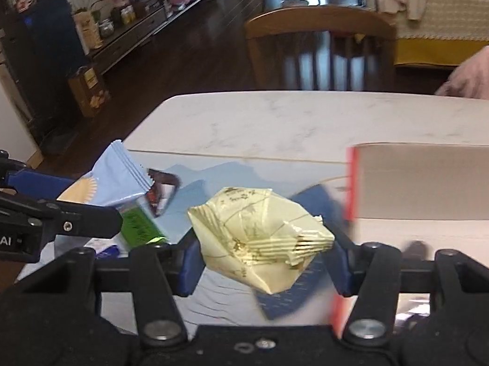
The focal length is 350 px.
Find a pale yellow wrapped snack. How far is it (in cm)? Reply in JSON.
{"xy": [262, 232], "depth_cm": 11.9}
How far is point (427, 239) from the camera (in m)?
0.348
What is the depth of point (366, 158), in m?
0.334
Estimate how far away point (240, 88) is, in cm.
225.8
